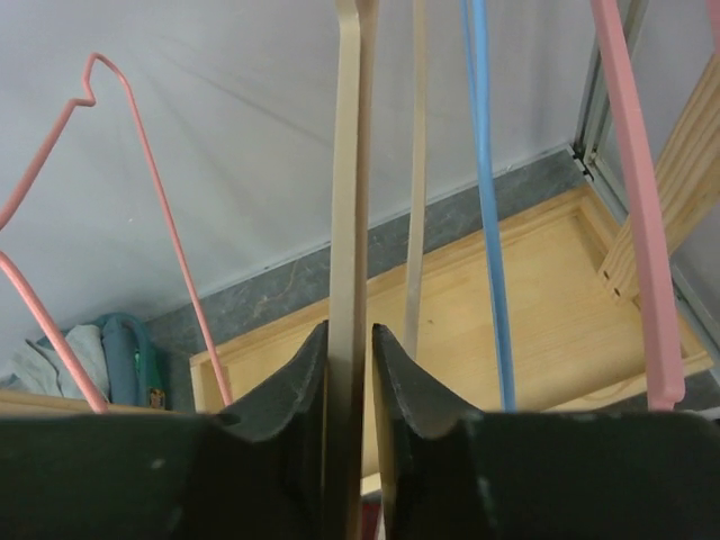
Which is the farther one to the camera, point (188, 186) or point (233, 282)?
point (233, 282)

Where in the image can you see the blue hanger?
[482, 168]

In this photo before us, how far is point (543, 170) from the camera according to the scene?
2.046 ft

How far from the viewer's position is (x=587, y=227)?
54.6 centimetres

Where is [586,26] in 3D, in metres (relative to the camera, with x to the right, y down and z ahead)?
(0.246, -0.263, 0.467)

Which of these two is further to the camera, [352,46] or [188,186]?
[188,186]

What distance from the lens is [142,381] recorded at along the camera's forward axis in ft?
1.922

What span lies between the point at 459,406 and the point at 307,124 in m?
0.452

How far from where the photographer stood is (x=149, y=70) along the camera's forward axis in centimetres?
38.4

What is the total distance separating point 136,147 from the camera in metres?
0.451

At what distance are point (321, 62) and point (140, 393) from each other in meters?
0.470

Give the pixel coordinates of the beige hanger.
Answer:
[352, 168]

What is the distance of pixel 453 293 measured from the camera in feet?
1.895

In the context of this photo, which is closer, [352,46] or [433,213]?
[352,46]

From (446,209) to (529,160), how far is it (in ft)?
0.460

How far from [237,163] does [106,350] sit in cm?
32.4

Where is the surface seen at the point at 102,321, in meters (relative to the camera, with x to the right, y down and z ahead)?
(-0.367, 0.072, 0.628)

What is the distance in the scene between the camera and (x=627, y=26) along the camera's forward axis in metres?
0.441

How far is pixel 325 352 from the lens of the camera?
115 millimetres
